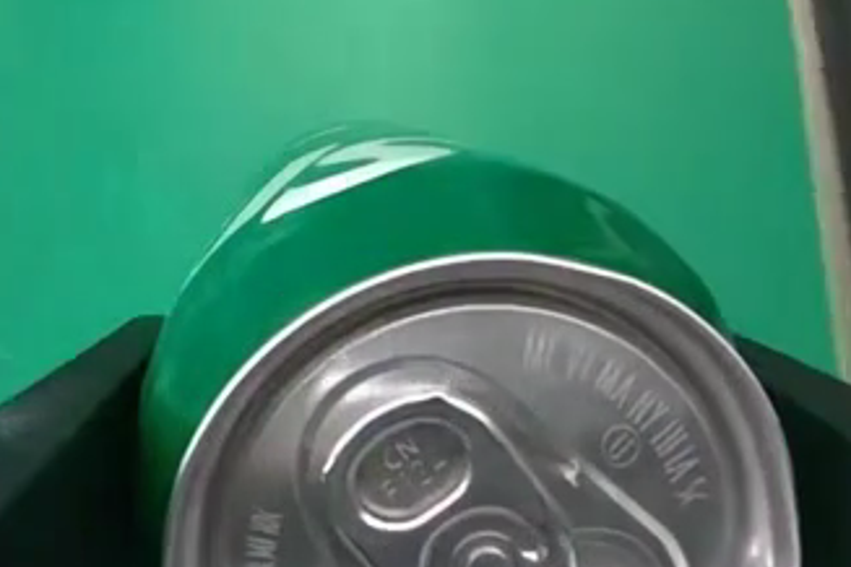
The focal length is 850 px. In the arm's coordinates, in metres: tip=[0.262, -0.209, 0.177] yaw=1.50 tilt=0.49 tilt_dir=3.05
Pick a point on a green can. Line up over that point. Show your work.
Green can: at (469, 472)
Spot straight below the gripper: (431, 357)
Error right in the picture ≈ -0.001 m
Error up in the picture ≈ -0.008 m
Picture right, in the arm's axes = (cos(yaw), sin(yaw)) = (cos(1.50), sin(1.50)) = (0.071, 0.997)
Picture up, in the arm's axes = (-sin(yaw), cos(yaw)) = (-0.997, 0.071)
Move = error right * picture right + error up * picture up = -0.001 * (0.071, 0.997) + (-0.008) * (-0.997, 0.071) = (0.008, -0.002) m
New position = tip + move = (0.262, -0.209) + (0.008, -0.002) = (0.270, -0.211) m
Length of the move = sqrt(0.008^2 + (-0.002)^2) = 0.008 m
Lined up to begin with (within 0.02 m)? 0.008 < 0.02, so yes
